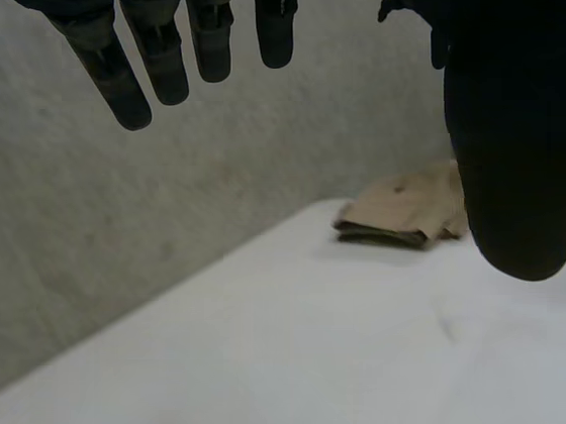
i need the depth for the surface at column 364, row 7 Looks like 1.176 meters.
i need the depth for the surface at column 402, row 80 Looks like 1.340 meters.
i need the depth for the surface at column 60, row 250 Looks like 0.616 meters.
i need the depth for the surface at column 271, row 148 Looks like 0.923 meters.
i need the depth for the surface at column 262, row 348 Looks like 0.471 meters.
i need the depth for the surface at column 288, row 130 Looks like 0.962 meters.
